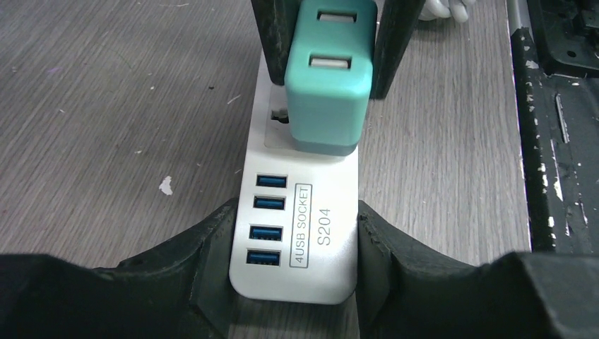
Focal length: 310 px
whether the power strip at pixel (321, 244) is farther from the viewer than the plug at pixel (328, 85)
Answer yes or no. yes
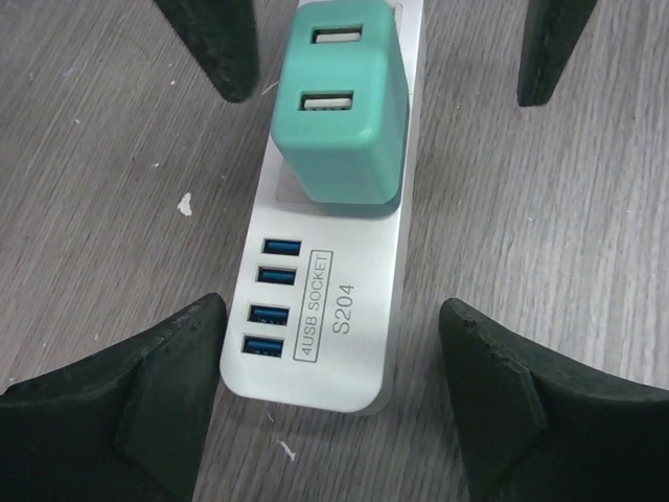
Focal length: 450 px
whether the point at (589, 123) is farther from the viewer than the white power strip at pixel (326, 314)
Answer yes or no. yes
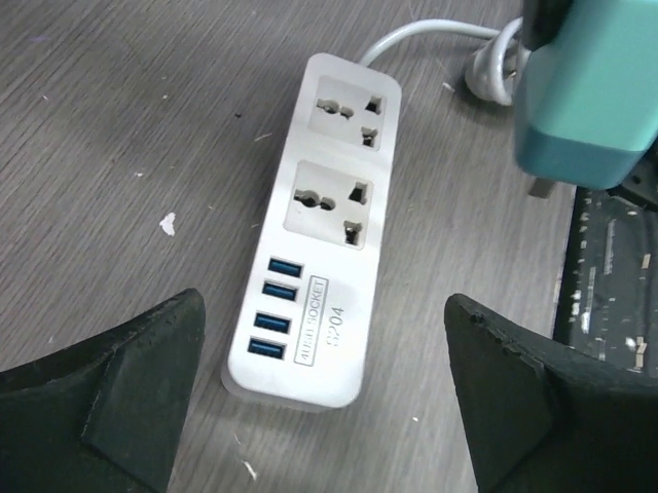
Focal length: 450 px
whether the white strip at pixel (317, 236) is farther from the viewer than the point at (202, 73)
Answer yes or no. no
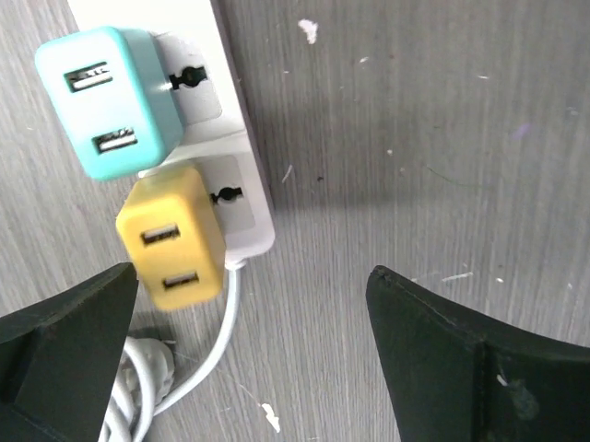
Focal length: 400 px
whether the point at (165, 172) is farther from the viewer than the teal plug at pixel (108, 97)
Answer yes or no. yes
